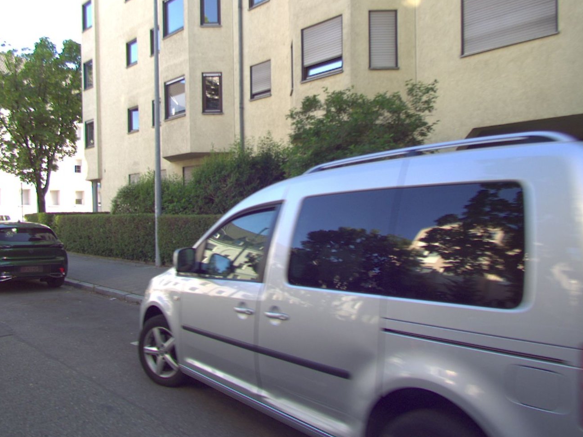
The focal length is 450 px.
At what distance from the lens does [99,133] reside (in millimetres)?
19972

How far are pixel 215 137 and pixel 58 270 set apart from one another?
6.73 m

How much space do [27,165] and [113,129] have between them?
6498 millimetres

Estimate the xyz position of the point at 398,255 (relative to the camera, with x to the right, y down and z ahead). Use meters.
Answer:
(0.54, 0.18, 2.37)

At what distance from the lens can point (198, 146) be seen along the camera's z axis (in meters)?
14.1

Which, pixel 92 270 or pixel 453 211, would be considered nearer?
pixel 453 211

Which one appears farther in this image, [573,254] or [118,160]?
[118,160]

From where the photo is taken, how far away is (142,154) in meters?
17.7

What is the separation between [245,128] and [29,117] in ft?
42.6

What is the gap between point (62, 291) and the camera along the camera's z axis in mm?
9263

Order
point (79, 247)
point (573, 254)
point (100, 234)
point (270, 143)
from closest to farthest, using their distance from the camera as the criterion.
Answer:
point (573, 254) < point (270, 143) < point (100, 234) < point (79, 247)

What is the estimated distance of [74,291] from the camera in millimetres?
9300

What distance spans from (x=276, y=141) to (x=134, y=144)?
798 cm

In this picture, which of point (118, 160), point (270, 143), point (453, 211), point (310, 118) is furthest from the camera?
point (118, 160)

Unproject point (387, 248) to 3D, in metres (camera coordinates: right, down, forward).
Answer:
(0.53, 0.16, 2.58)

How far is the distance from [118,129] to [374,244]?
60.8 feet

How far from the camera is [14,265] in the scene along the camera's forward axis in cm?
841

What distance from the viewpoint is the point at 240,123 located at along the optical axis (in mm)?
13864

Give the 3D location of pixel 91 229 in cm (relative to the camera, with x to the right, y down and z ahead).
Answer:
(-635, 32, 1384)

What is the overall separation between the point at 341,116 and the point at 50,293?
6962 millimetres

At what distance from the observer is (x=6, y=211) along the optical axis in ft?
120

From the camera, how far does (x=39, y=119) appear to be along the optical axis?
20.6m

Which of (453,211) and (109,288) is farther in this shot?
(109,288)
